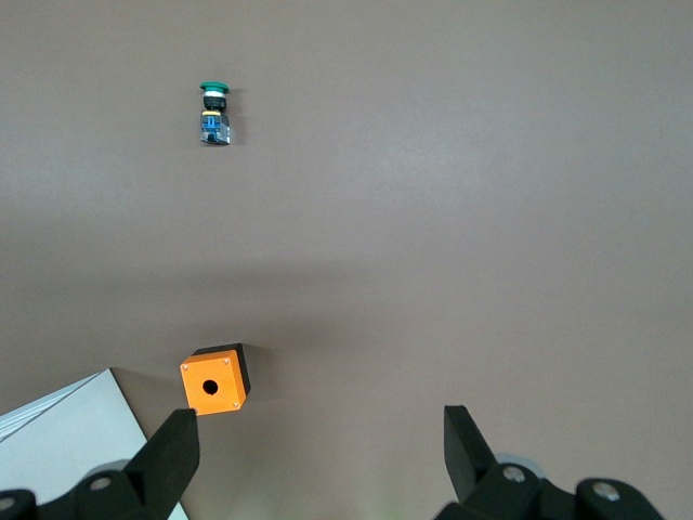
<question>Guess how far the surface at (478, 287) is from the lens. Answer in centimeters. Format: JSON</question>
<answer>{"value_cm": 62.6}</answer>
<question>Is the surface at (469, 204) less than 100 cm out from the lens? Format: JSON</question>
<answer>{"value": true}</answer>
<question>What depth would a depth sensor at the camera report for the surface at (611, 488) in centimeters? Format: JSON</question>
<answer>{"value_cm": 9.5}</answer>
<question>depth from camera for the surface at (635, 390)
Answer in centimeters. Format: JSON</question>
<answer>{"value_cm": 64.3}</answer>
<question>What's the distance to the surface at (379, 496) from the camera position in centimeters? Format: JSON</question>
<answer>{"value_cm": 67.8}</answer>
<question>For this image, determine the depth of the surface at (209, 184). Answer in centimeters. Format: JSON</question>
<answer>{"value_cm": 61.4}</answer>
